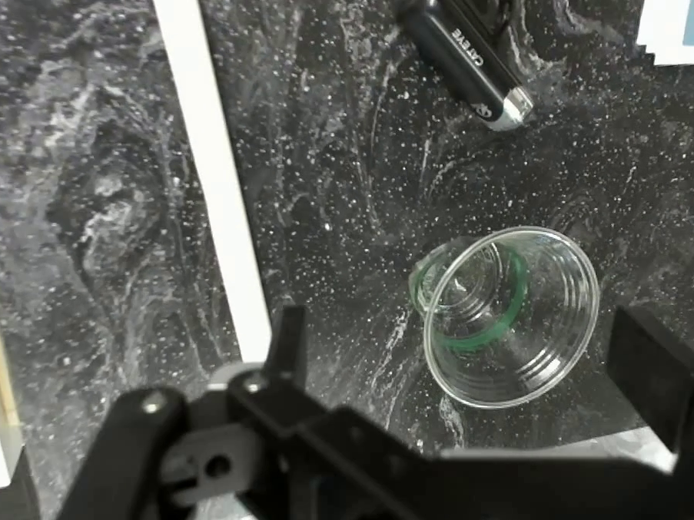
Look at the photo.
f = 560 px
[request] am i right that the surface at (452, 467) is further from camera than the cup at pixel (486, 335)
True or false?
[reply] False.
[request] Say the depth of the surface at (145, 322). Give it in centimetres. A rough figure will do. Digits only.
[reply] 30
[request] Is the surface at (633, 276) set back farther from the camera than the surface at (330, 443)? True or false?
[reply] True.
